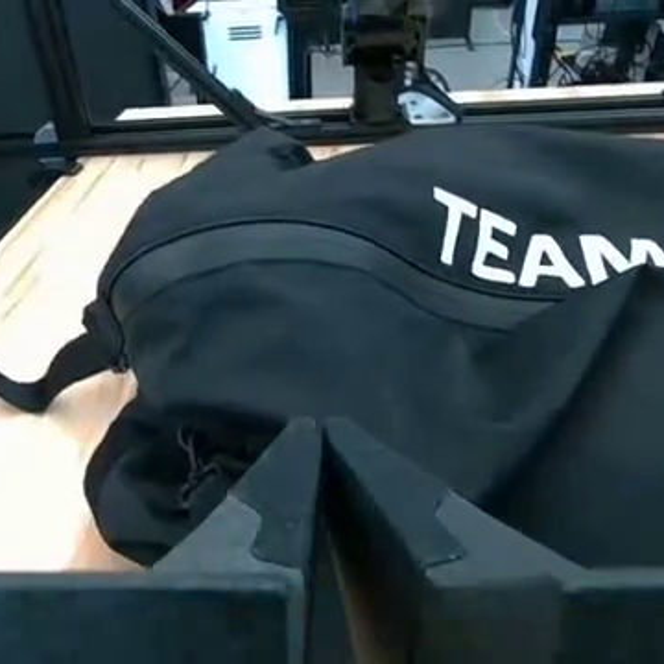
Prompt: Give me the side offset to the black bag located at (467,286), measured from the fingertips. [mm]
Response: Right by 83 millimetres.

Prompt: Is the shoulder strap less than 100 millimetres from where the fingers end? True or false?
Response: False.

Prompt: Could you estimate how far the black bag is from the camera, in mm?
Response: 267 millimetres.

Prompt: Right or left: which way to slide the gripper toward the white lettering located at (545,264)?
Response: Right.

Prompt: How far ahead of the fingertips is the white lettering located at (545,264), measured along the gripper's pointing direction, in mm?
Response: 183 millimetres.

